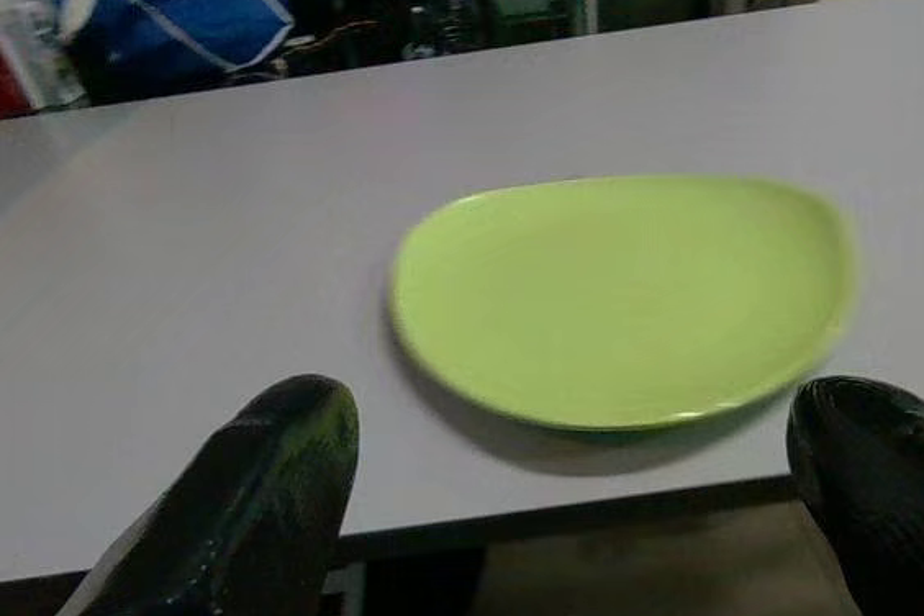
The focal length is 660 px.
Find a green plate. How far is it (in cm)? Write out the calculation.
Pixel: (621, 297)
Edges: (389, 303), (852, 303)
Size in the image = 852 - 389 = 463 px
Actual size ≈ 19.3 cm
Depth = focal length · actual size / size in the image = 660 · 19.3 / 463 = 27.5 cm
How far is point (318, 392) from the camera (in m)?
0.09
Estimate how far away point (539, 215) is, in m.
0.37
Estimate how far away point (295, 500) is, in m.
0.07
